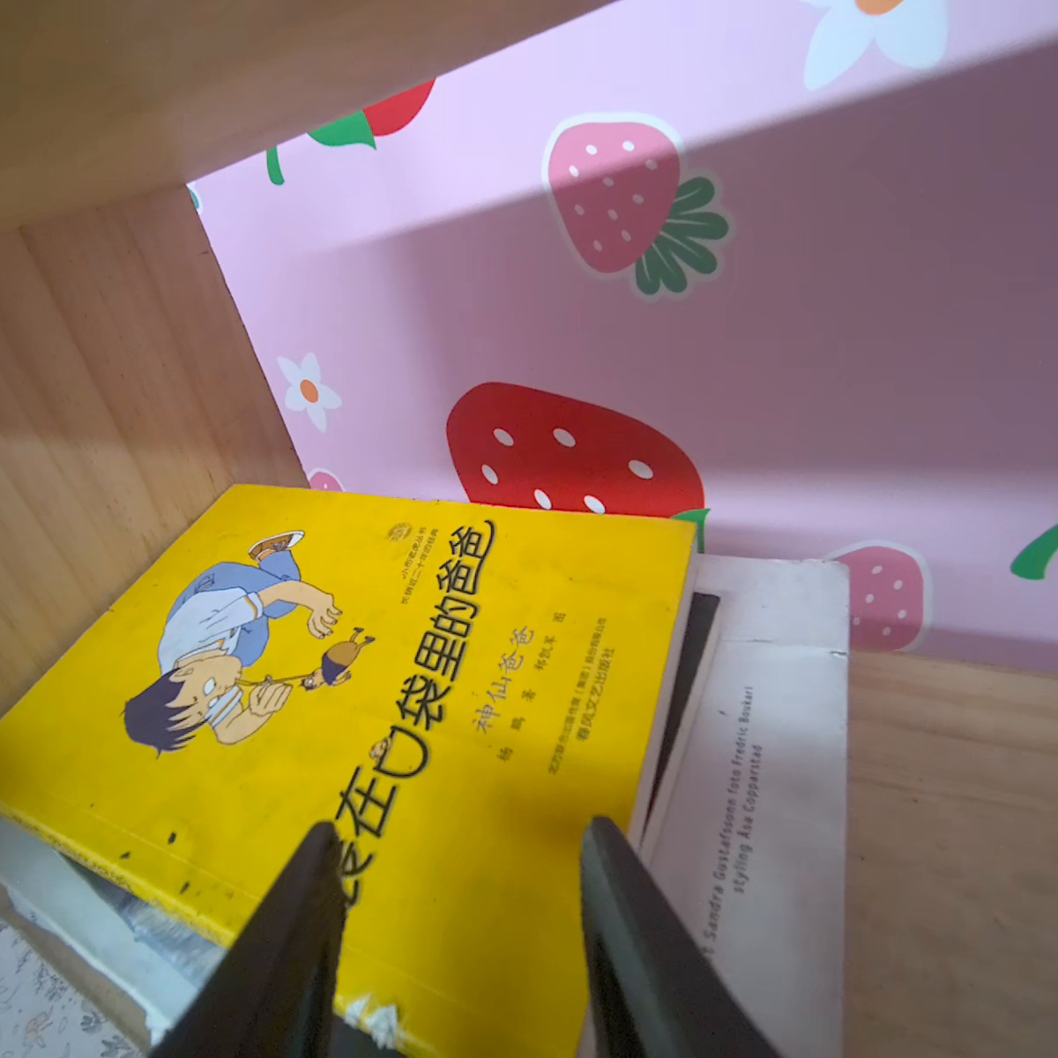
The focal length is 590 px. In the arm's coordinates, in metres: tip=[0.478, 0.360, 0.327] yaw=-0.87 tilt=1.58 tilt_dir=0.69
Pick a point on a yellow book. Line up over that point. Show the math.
Yellow book: pixel (360, 697)
Where the gripper would land: (504, 988)
Offset right in the picture ≈ -0.033 m
Offset up in the picture ≈ 0.067 m
Picture right, in the arm's axes = (cos(yaw), sin(yaw)) = (cos(-0.87), sin(-0.87)) = (0.645, -0.764)
Picture up, in the arm's axes = (-sin(yaw), cos(yaw)) = (0.764, 0.645)
Move = offset right · picture right + offset up · picture up = -0.033 · (0.645, -0.764) + 0.067 · (0.764, 0.645) = (0.030, 0.068) m
New position = tip + move = (0.478, 0.360) + (0.030, 0.068) = (0.508, 0.428) m
Distance to move = √(0.030² + 0.068²) = 0.074 m
Lined up already (within 0.02 m)? 0.074 ≥ 0.02, so no
